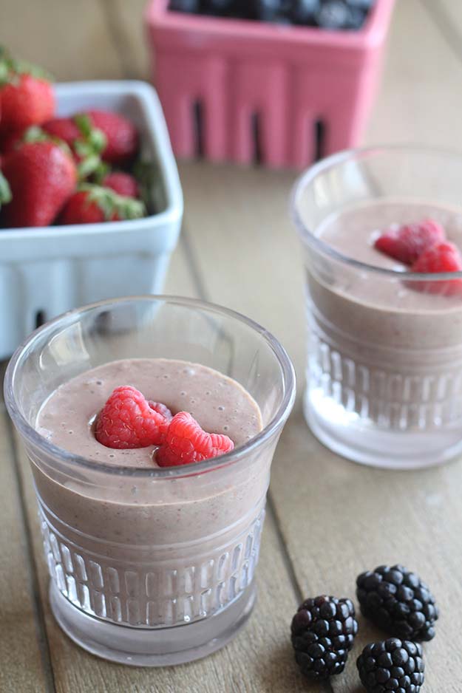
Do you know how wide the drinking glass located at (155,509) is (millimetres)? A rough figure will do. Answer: 69
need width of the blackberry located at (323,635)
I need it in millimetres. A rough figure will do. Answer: 19
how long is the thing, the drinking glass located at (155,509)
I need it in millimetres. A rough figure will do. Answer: 109
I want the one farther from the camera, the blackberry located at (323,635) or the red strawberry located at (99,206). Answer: red strawberry
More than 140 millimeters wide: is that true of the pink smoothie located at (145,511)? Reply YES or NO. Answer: NO
